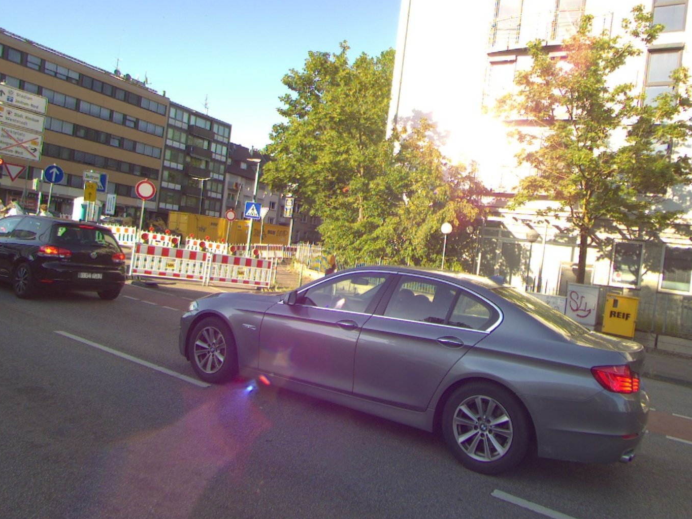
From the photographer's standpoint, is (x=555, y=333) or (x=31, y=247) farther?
(x=31, y=247)

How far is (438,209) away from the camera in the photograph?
16.7 meters

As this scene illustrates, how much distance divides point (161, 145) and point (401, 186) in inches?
2334

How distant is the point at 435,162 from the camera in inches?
681

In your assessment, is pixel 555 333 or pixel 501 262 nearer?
pixel 555 333

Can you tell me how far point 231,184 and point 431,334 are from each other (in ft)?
260

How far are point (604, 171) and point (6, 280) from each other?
14.7 metres

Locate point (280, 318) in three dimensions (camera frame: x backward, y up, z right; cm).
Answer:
(-482, -54, -62)

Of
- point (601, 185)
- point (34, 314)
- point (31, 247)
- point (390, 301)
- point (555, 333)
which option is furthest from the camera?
point (601, 185)

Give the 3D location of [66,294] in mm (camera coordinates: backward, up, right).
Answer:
(-10581, -689, -5654)

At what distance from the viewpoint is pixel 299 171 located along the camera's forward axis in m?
22.6

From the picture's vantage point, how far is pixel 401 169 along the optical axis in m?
19.7

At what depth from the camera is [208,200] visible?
7772 cm

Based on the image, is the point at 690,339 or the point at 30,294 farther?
the point at 690,339

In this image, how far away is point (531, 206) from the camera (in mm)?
19083

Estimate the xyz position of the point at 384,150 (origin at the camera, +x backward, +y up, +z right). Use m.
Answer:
(-18.12, 3.81, 1.43)

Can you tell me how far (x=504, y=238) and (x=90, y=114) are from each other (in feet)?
189

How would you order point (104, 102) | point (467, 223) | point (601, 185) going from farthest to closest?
point (104, 102)
point (467, 223)
point (601, 185)

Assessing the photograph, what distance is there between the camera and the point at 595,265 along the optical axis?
58.3 ft

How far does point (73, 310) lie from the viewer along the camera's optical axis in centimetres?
886

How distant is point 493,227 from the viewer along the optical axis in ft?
65.2

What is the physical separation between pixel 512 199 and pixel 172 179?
63775 millimetres

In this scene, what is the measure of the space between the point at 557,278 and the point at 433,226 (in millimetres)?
5610
